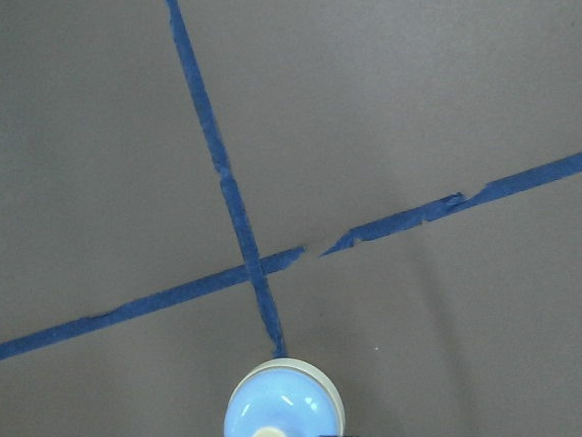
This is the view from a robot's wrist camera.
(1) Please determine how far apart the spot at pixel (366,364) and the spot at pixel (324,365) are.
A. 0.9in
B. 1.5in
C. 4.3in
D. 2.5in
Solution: A
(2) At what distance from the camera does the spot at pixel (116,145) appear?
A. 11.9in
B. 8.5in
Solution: A
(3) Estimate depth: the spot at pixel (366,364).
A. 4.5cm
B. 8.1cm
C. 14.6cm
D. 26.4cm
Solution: D
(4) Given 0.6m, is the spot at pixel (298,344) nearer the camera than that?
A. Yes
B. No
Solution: A
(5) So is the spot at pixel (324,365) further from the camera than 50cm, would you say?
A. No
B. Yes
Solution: A
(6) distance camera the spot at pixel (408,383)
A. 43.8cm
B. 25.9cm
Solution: B
